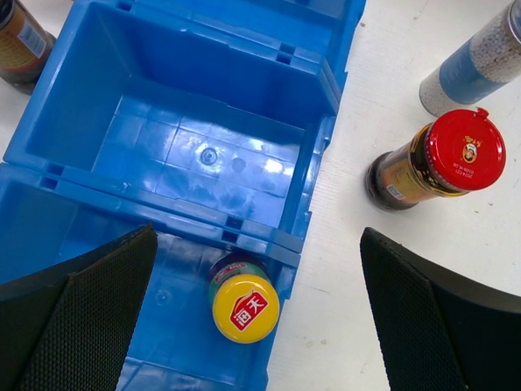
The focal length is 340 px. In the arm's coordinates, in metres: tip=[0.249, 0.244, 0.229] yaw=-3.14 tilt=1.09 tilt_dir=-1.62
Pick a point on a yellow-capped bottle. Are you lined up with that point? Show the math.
Yellow-capped bottle: pixel (242, 296)
Going straight down, the gripper lands at: (247, 247)
Error right in the picture: about -0.004 m
Error up in the picture: about -0.029 m
Picture right, in the arm's axes = (cos(yaw), sin(yaw)) = (cos(-3.14), sin(-3.14)) = (-1.000, -0.002)
Picture up, in the arm's axes = (-sin(yaw), cos(yaw)) = (0.002, -1.000)
Move = error right * picture right + error up * picture up = -0.004 * (-1.000, -0.002) + (-0.029) * (0.002, -1.000) = (0.004, 0.029) m
Target = tip + move = (0.249, 0.244) + (0.004, 0.029) = (0.253, 0.273) m
Distance to move = sqrt(0.004^2 + 0.029^2) = 0.029 m
Lined up (within 0.02 m)? 0.029 >= 0.02, so no
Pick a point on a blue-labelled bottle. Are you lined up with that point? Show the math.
Blue-labelled bottle: pixel (513, 43)
Going straight down, the gripper lands at: (247, 247)
Error right in the picture: about 0.223 m
Error up in the picture: about 0.176 m
Picture right, in the arm's axes = (cos(yaw), sin(yaw)) = (cos(-3.14), sin(-3.14)) = (-1.000, -0.002)
Picture up, in the arm's axes = (-sin(yaw), cos(yaw)) = (0.002, -1.000)
Move = error right * picture right + error up * picture up = 0.223 * (-1.000, -0.002) + 0.176 * (0.002, -1.000) = (-0.223, -0.176) m
Target = tip + move = (0.249, 0.244) + (-0.223, -0.176) = (0.026, 0.068) m
Distance to move = sqrt((-0.223)^2 + (-0.176)^2) = 0.284 m
Lined up (within 0.02 m)? 0.284 >= 0.02, so no
